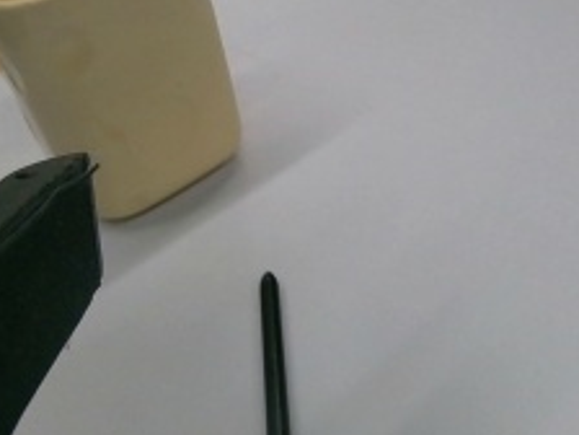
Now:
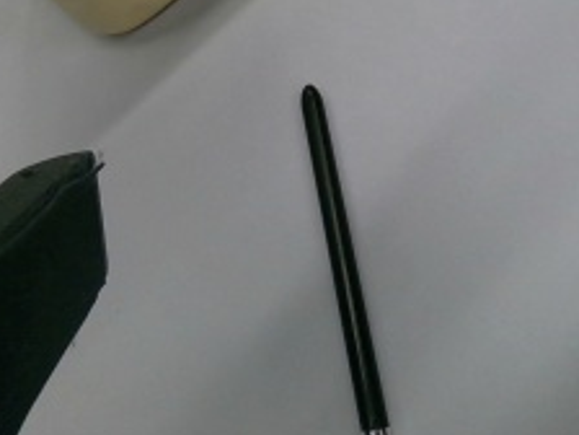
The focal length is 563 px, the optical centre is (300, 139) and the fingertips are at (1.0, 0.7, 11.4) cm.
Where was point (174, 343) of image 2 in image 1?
out of view
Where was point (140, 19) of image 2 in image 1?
[136, 209]
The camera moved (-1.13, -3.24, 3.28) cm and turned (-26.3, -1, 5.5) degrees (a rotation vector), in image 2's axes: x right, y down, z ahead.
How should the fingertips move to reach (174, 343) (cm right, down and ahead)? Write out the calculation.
Same point in image 1: out of view, so can't triangulate
Estimated depth ≈ 16.5 cm
Right of the camera = (x − centre x) × depth / focal length = (174 − 300) × 16.5 / 563 = -3.7 cm
Down from the camera = (y − centre y) × depth / focal length = (343 − 139) × 16.5 / 563 = 6.0 cm
Offset = (right, down, depth) − fingertips = (-3.7, 6.0, 16.5) − (1.0, 0.7, 11.4) = (-4.7, 5.3, 5.1) cm
Is that point where the fingertips would close? no
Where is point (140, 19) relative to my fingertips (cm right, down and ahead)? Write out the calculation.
Same point in image 1: (136, 209)
Lens distortion: small
With the camera's turn undone = (136, 209) rotated by (26.3, 1, -5.5) degrees = (135, -40)
Shift in y = -40 − 19 = -59 px
Pixels from centre = -40 − 139 = -179 px
Depth = (focal length × move down − pixels from centre × move ahead) / shift = (563 × (-3.24) − (-179) × 3.28) / (-59) = (-1824.12 − (-587.12)) / (-59) = -1237 / (-59) = 21.0 cm
Right of the camera = (x − centre x) × depth / focal length = (140 − 300) × 21.0 / 563 = -6.0 cm
Down from the camera = (y − centre y) × depth / focal length = (19 − 139) × 21.0 / 563 = -4.5 cm
Offset = (right, down, depth) − fingertips = (-6.0, -4.5, 21.0) − (1.0, 0.7, 11.4) = (-7.0, -5.2, 9.6) cm
Is that point where the fingertips would close? no
